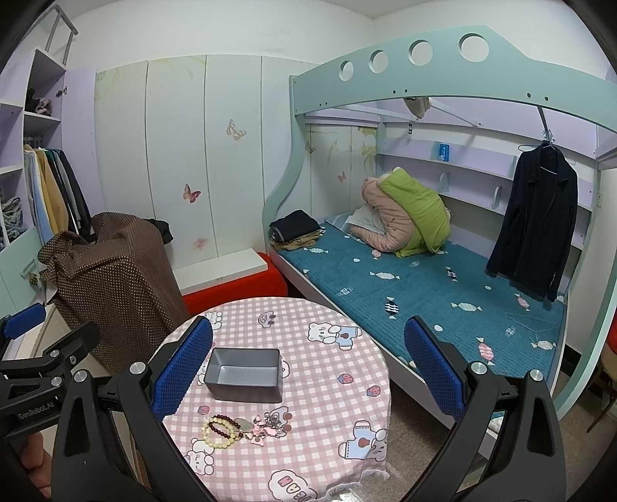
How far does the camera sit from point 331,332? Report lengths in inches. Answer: It's 22.4 inches away.
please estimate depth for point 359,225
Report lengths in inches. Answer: 66.4 inches.
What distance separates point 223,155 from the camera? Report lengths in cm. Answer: That's 140.9 centimetres.
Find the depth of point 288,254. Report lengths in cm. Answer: I'd estimate 157.7 centimetres.
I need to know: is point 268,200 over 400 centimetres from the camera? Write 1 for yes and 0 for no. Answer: 0
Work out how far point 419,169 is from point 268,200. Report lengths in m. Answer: Looks like 1.245 metres.
